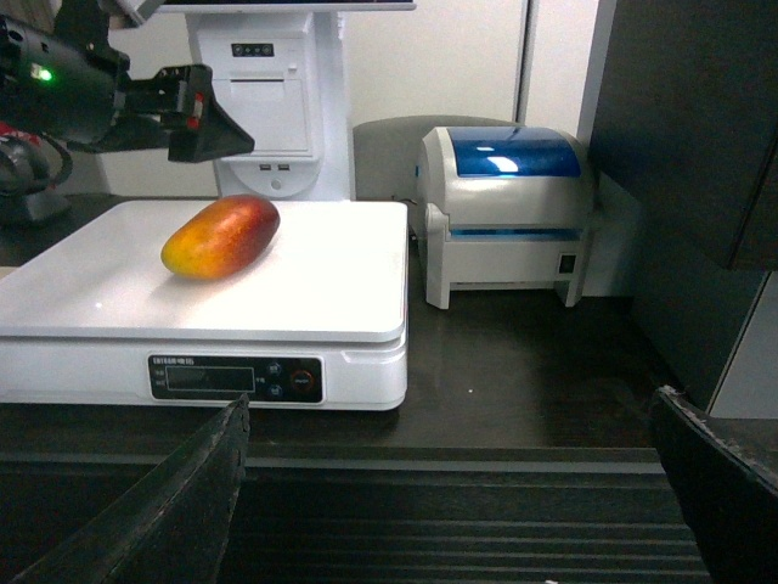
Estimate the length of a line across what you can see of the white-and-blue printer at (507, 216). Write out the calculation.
True span ≈ 18.4 cm
Edge pixels: (420, 218), (602, 215)
Apparent span = √((602 − 420)² + (218 − 215)²) = 182 px
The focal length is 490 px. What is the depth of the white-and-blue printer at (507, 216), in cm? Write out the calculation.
Depth = focal length × true span / apparent span = 490 × 18.4 / 182 = 49.5 cm
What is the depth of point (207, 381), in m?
0.365
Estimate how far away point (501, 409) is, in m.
0.411
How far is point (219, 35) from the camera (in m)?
0.541
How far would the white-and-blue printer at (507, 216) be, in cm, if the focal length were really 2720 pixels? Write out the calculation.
Depth = focal length × true span / apparent span = 2720 × 18.4 / 182 = 275.0 cm
